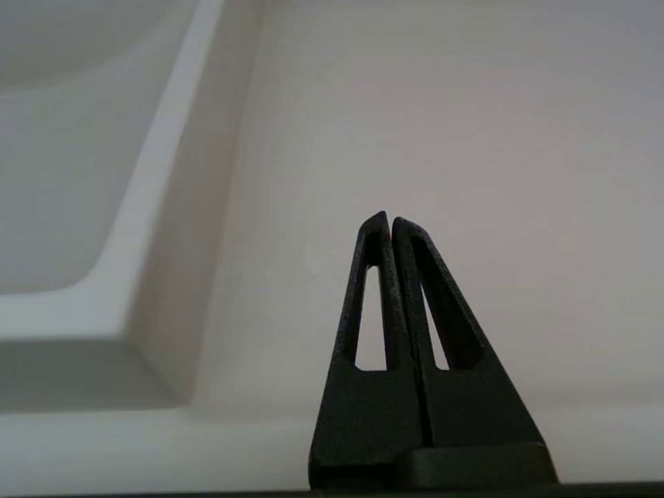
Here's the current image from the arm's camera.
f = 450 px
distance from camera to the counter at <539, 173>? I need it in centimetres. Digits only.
26.5
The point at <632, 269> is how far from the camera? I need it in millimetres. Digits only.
221
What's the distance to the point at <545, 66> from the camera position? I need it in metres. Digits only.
0.329
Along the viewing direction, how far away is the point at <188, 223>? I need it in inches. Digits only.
7.9
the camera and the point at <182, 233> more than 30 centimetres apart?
no
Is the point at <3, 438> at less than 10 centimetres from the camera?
no
